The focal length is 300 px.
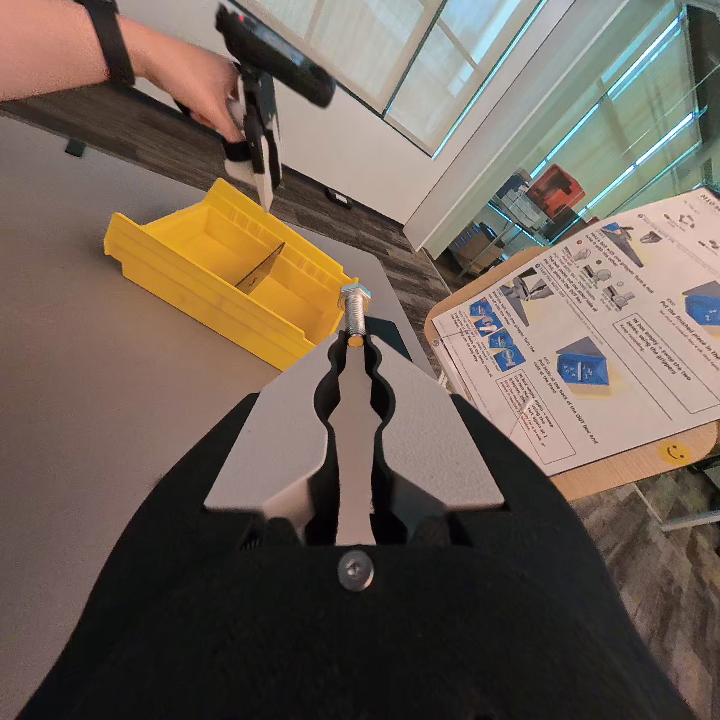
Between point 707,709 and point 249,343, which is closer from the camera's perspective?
point 249,343

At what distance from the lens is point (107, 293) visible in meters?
0.383

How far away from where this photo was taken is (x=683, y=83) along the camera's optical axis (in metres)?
3.306

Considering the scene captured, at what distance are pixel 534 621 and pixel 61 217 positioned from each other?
1.992 ft

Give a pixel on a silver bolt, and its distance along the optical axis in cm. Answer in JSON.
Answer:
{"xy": [353, 311], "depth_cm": 14.6}

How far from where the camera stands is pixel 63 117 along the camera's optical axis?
61.25 inches

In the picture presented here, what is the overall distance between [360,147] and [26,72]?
3.034 m

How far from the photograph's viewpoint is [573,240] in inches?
17.42

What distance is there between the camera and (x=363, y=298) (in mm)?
156

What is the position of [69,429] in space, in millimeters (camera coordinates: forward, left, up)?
(287, 276, -67)

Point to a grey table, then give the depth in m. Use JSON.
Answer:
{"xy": [78, 350], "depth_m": 0.329}

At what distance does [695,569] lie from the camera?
8.843ft

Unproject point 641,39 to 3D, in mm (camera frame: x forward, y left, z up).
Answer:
(2816, -2627, 2987)

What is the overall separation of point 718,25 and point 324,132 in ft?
11.933

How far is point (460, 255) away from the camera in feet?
12.256

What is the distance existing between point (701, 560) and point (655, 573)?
129.1 centimetres

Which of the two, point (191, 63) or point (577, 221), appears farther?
point (577, 221)

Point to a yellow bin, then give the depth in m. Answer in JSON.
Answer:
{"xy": [218, 280], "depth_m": 0.373}

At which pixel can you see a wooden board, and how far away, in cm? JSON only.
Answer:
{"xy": [600, 479], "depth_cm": 36.1}

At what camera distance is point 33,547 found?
23.5cm
